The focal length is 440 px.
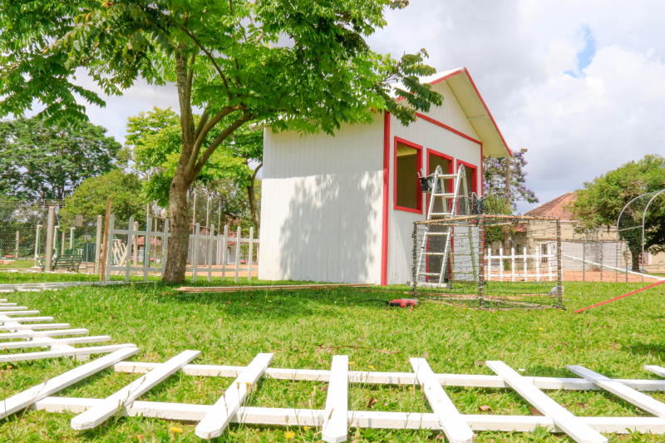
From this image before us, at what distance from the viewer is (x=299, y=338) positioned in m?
3.73

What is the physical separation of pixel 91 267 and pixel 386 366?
68.9 ft

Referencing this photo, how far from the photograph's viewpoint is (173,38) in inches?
291

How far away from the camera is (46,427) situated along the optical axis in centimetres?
187

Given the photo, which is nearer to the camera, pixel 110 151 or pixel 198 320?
pixel 198 320

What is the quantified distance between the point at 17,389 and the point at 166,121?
22.7m

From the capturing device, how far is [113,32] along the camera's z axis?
5309 mm

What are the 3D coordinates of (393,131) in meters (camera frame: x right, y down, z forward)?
(1.57, -2.31, 11.44)

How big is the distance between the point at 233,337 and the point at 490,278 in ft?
46.7

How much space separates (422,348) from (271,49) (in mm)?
6419

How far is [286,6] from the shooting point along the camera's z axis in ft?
21.9

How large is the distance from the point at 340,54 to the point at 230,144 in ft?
46.4

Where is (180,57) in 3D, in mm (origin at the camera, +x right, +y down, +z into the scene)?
(-3031, -3272, 8891)

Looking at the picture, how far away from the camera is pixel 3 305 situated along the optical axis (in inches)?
209

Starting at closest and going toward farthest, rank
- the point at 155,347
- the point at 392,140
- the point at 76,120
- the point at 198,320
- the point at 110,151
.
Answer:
the point at 155,347
the point at 198,320
the point at 76,120
the point at 392,140
the point at 110,151

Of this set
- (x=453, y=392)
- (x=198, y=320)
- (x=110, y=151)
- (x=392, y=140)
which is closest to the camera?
(x=453, y=392)

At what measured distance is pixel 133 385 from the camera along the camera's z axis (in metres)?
2.23

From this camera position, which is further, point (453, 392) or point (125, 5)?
point (125, 5)

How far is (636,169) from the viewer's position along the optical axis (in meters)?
30.0

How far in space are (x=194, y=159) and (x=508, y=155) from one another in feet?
37.2

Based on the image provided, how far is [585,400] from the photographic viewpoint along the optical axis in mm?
2438

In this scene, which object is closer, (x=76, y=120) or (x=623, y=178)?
(x=76, y=120)

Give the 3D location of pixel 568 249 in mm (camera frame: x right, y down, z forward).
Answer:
(12776, 1532, 24125)
